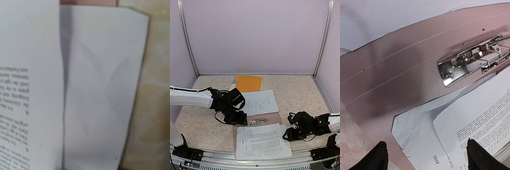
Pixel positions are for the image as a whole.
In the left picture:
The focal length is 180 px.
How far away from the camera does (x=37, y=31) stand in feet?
0.331

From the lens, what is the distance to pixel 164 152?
0.274ft

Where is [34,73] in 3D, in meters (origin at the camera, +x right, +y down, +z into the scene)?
(-0.030, -0.007, 0.104)

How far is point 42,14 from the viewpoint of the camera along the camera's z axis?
98mm

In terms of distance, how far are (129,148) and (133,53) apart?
49mm

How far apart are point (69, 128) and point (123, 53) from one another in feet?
0.159

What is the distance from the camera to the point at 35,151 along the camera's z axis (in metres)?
0.108

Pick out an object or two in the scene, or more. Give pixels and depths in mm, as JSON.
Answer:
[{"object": "printed sheet", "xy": [10, 89], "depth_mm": 114}]

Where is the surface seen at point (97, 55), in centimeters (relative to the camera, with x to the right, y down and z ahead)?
(0.6, -1.5, 8.9)

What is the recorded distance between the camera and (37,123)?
0.105 metres

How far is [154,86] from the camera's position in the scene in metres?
0.083

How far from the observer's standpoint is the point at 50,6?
0.095 m

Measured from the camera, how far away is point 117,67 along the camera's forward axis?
8.6 centimetres

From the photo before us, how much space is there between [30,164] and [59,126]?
0.040 m
